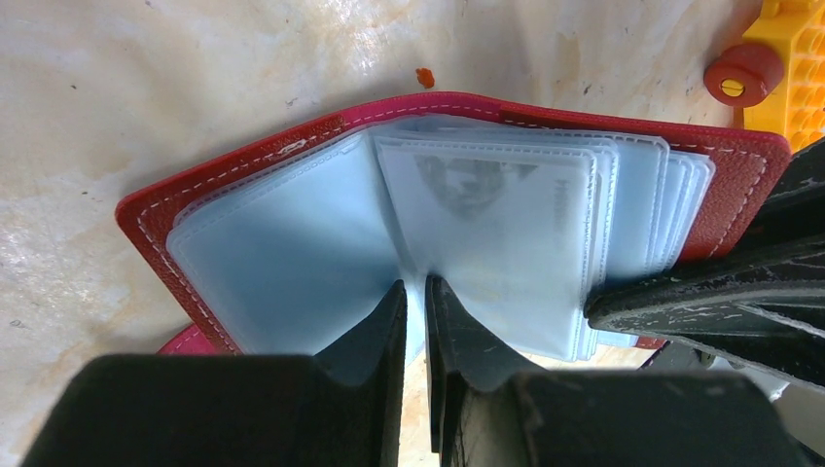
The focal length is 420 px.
In this image, is the red cover at (748, 155) less than 19 centimeters from the tips of the fingers? Yes or no?
Answer:
Yes.
